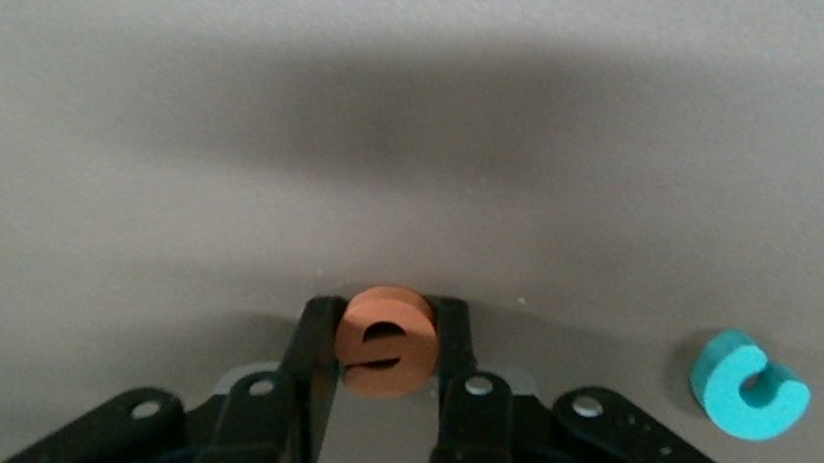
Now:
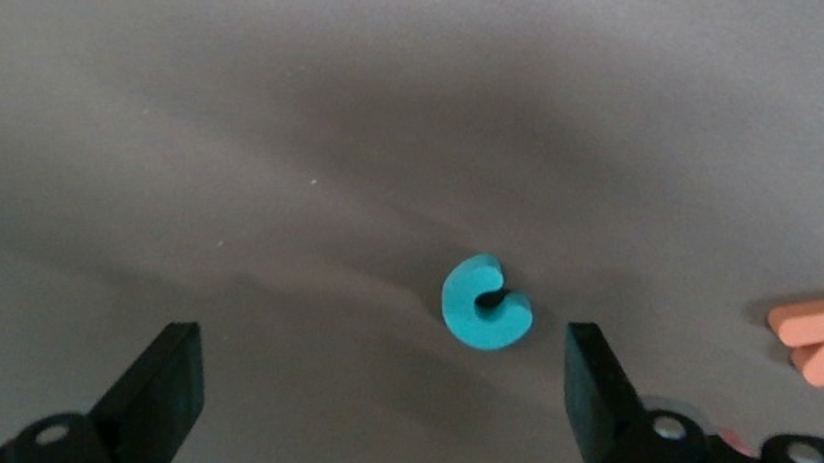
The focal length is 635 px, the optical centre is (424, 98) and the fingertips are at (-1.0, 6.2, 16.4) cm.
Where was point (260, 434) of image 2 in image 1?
out of view
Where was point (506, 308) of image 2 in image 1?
[776, 388]
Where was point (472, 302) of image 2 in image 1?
[737, 388]
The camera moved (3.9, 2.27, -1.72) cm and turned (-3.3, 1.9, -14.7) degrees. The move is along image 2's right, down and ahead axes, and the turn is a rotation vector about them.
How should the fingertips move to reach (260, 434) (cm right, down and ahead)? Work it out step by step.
Match in image 1: out of view, so can't triangulate
Depth ≈ 19.3 cm
Right of the camera = (x - centre x) * depth / focal length = (260 - 424) * 19.3 / 635 = -5.0 cm
Down from the camera = (y - centre y) * depth / focal length = (434 - 98) * 19.3 / 635 = 10.2 cm
Offset = (right, down, depth) - fingertips = (-5.0, 10.2, 19.3) - (-1.0, 6.2, 16.4) = (-4.0, 4.0, 2.9) cm
Would the fingertips close on that exact spot? no
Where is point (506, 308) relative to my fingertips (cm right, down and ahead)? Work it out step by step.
Match in image 1: (776, 388)
Lens distortion: small
Corrected for the turn = (776, 388) rotated by (3.3, -1.9, 14.7) degrees = (664, 414)
Shift in x = 664 - 506 = 158 px
Pixels from centre = 664 - 424 = 240 px
Depth = (focal length * move right - pixels from centre * move ahead) / shift = (635 * 3.9 - 240 * (-1.72)) / 158 = (2476.5 - (-412.8)) / 158 = 2889.3 / 158 = 18.3 cm
Right of the camera = (x - centre x) * depth / focal length = (506 - 424) * 18.3 / 635 = 2.4 cm
Down from the camera = (y - centre y) * depth / focal length = (308 - 98) * 18.3 / 635 = 6.1 cm
Offset = (right, down, depth) - fingertips = (2.4, 6.1, 18.3) - (-1.0, 6.2, 16.4) = (3.4, -0.1, 1.9) cm
Would the fingertips close on that exact spot? no
